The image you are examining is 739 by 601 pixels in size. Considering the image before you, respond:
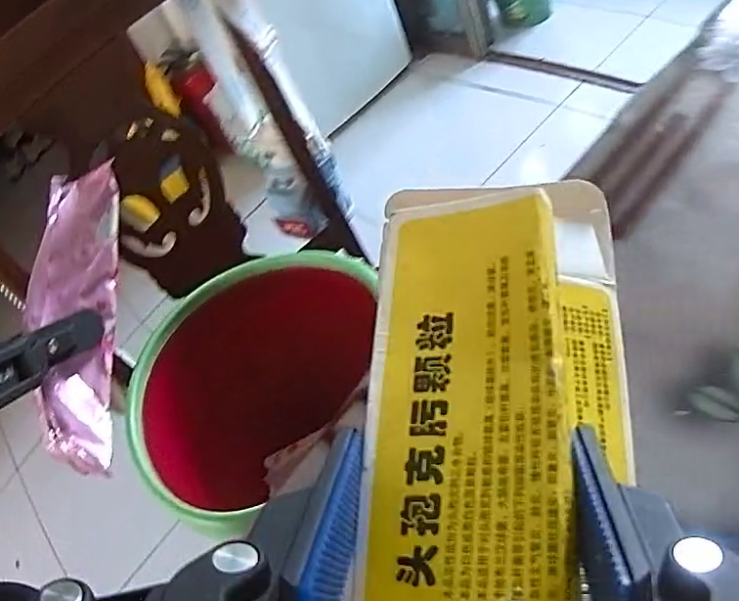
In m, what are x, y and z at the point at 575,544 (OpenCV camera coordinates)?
(0.034, 0.043, 0.094)

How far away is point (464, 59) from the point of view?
1.85 meters

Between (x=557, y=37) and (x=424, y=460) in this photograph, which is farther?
(x=557, y=37)

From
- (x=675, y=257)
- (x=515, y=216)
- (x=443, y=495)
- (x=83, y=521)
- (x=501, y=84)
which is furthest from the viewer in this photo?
(x=501, y=84)

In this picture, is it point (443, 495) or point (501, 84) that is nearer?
point (443, 495)

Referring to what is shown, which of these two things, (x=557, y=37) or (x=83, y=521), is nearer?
(x=83, y=521)

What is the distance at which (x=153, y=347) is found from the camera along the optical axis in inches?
19.47

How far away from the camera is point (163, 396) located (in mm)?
497

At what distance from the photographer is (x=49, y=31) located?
508 mm

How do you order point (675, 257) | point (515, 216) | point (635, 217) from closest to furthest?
point (515, 216), point (675, 257), point (635, 217)

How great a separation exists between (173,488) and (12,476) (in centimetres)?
141.8

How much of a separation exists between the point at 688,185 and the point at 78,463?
354mm

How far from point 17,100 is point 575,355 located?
603mm

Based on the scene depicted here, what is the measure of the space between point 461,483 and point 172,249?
24.57 inches

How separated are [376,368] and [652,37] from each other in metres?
1.92

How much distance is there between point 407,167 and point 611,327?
1.51 metres

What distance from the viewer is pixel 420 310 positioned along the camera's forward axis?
0.13 m

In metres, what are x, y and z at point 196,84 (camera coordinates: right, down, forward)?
(-0.562, -0.668, 1.767)

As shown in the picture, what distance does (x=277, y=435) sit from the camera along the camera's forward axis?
610 mm

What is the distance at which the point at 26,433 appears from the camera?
5.052 ft

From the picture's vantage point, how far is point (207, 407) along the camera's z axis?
0.54 m

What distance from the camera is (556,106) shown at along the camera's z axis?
5.088ft

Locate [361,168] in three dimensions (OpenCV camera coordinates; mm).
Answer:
(-28, -369, 1672)
